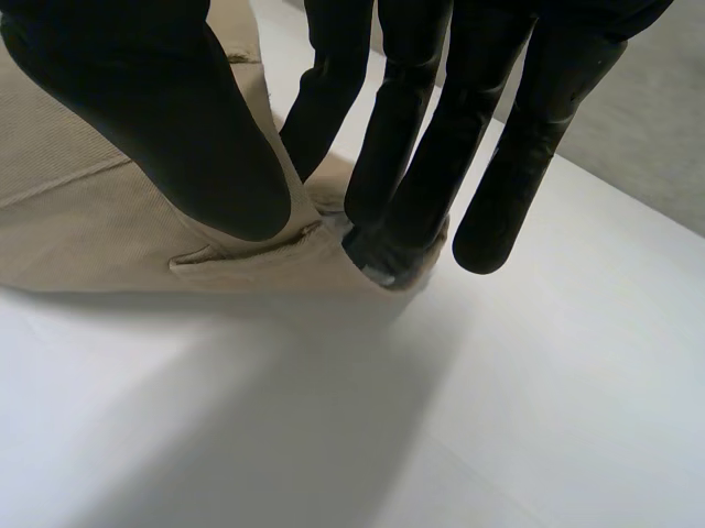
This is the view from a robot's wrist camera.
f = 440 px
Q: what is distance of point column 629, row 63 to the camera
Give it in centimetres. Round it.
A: Somewhere near 52 cm.
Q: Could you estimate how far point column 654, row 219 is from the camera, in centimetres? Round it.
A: 53 cm from the camera.
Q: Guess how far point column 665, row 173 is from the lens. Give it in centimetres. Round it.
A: Roughly 55 cm.
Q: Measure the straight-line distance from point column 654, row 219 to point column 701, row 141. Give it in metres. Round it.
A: About 0.10 m.
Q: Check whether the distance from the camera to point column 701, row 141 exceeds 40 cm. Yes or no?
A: yes
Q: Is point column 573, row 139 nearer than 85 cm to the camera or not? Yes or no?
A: yes
